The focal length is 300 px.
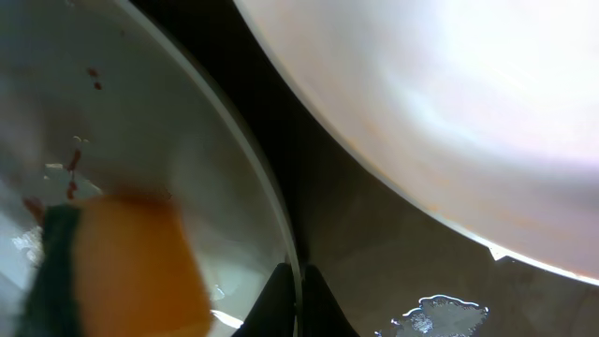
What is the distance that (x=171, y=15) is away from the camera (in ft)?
0.237

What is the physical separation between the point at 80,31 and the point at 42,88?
0.025 metres

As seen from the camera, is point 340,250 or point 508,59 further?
point 340,250

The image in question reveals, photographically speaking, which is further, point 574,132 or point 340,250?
point 340,250

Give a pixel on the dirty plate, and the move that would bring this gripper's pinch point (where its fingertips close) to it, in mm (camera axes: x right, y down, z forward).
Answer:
(140, 113), offset (-44, -50, -10)

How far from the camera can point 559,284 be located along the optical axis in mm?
83

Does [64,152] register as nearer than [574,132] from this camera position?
No

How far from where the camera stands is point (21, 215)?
118 mm

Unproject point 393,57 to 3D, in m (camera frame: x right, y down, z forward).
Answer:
(0.020, -0.023, 0.063)

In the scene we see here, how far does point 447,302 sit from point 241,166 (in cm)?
7.6

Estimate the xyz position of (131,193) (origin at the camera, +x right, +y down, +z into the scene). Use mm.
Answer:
(-54, 9, 99)

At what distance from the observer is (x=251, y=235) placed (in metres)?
0.093

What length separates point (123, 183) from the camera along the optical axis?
98mm

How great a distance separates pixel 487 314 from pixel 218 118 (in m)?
0.098

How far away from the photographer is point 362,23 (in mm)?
61

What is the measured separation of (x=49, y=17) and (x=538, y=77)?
0.387 ft

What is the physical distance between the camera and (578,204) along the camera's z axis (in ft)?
0.219

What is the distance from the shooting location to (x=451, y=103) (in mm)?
65
